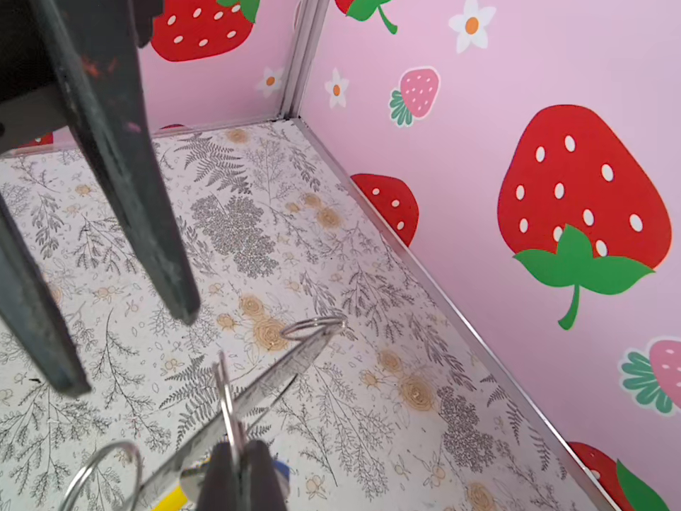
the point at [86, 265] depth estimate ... 21.1 in
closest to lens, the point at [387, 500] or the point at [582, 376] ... the point at [387, 500]
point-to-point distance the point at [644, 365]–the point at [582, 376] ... 2.6 in
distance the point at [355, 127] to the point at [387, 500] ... 20.3 in
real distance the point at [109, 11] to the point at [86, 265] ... 20.7 in
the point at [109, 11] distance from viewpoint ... 3.3 in
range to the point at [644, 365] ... 21.7 in
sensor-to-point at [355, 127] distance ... 31.5 in
